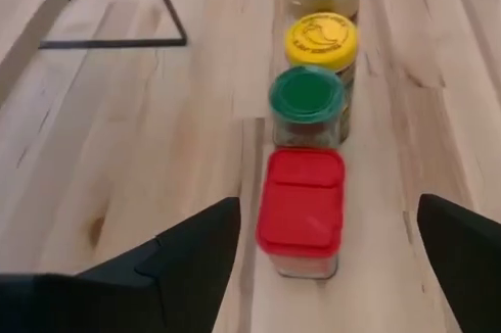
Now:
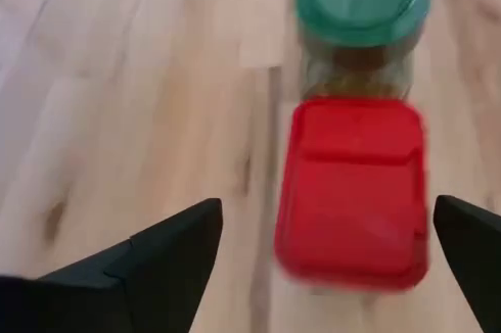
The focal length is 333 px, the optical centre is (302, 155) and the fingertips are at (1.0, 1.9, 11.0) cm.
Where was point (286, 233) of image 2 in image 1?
[263, 228]
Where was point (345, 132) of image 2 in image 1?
[298, 169]
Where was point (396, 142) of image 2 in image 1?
[327, 175]
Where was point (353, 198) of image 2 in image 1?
[301, 207]
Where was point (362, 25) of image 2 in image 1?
[305, 111]
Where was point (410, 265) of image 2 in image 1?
[330, 243]
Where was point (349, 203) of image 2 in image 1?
[299, 210]
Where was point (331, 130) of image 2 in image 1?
[291, 168]
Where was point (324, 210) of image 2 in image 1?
[285, 214]
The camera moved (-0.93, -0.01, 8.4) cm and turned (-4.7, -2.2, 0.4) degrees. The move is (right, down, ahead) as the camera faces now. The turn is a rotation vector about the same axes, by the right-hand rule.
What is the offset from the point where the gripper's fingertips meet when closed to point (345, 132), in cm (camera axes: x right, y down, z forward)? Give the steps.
Match in image 1: (298, 169)
Lens distortion: small
Corrected for the turn = (298, 169) rotated by (4.7, 2.2, -0.4) degrees = (311, 142)
Disparity in x = 311 - 345 = -34 px
Pixels from centre = 311 - 302 = 9 px
Depth = (focal length × move right - pixels from centre × move ahead) / disparity = (333 × (-0.93) - 9 × 8.4) / (-34) = (-309.69 - 75.6) / (-34) = -385.29 / (-34) = 11.3 cm
Right of the camera = (x - centre x) × depth / focal length = (345 - 302) × 11.3 / 333 = 1.5 cm
Down from the camera = (y - centre y) × depth / focal length = (132 - 155) × 11.3 / 333 = -0.8 cm
From the fingertips = (right, down, depth) - fingertips = (1.5, -0.8, 11.3) - (1.0, 1.9, 11.0) = (0.5, -2.7, 0.3) cm
Between the fingers? no
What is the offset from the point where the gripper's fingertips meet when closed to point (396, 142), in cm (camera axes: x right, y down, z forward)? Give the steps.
Match in image 1: (327, 175)
Lens distortion: small
Corrected for the turn = (327, 175) rotated by (4.7, 2.2, -0.4) degrees = (340, 147)
Disparity in x = 340 - 396 = -56 px
Pixels from centre = 340 - 302 = 38 px
Depth = (focal length × move right - pixels from centre × move ahead) / disparity = (333 × (-0.93) - 38 × 8.4) / (-56) = (-309.69 - 319.2) / (-56) = -628.89 / (-56) = 11.2 cm
Right of the camera = (x - centre x) × depth / focal length = (396 - 302) × 11.2 / 333 = 3.2 cm
Down from the camera = (y - centre y) × depth / focal length = (142 - 155) × 11.2 / 333 = -0.4 cm
From the fingertips = (right, down, depth) - fingertips = (3.2, -0.4, 11.2) - (1.0, 1.9, 11.0) = (2.2, -2.3, 0.2) cm
Between the fingers? no
